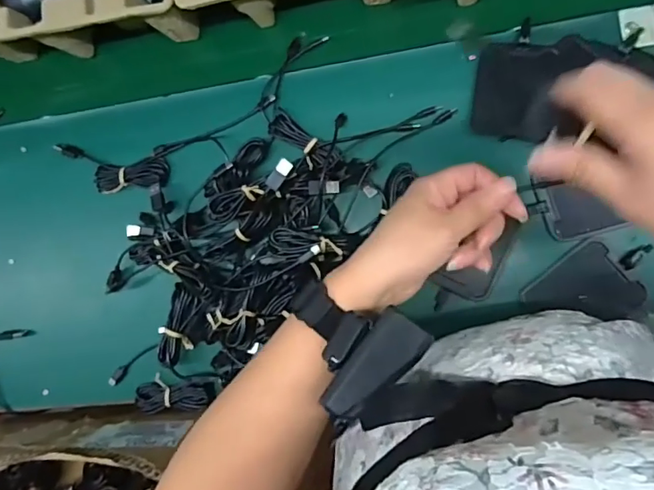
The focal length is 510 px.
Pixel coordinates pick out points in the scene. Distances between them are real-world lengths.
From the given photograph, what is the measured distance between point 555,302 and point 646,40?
0.907 ft

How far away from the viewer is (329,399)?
298 mm

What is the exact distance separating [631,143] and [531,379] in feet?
0.51

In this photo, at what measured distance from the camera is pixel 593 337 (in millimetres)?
359

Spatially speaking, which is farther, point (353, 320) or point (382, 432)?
point (382, 432)

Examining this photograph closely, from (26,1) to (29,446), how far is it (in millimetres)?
448

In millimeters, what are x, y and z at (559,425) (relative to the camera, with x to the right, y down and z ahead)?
(128, 98, 296)

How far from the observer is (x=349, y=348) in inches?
12.00

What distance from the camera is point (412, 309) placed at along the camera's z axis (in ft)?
1.75

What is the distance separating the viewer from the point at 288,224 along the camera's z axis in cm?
52.2

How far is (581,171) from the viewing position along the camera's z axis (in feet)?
0.91

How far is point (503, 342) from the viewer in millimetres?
364

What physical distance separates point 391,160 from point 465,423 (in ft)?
0.96

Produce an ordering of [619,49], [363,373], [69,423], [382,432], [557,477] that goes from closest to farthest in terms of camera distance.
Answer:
1. [557,477]
2. [363,373]
3. [382,432]
4. [619,49]
5. [69,423]

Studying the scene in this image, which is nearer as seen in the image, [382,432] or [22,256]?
[382,432]

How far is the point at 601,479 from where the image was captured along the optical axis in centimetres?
19.1

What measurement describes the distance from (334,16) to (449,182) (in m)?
0.33

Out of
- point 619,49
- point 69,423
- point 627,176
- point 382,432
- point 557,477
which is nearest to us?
point 557,477

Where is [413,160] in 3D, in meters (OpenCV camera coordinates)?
(0.093, -0.092, 0.544)

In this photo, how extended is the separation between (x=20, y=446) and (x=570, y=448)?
0.49 metres

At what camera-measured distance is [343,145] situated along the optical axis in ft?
1.79

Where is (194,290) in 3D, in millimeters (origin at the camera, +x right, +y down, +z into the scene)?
(-139, 46, 534)
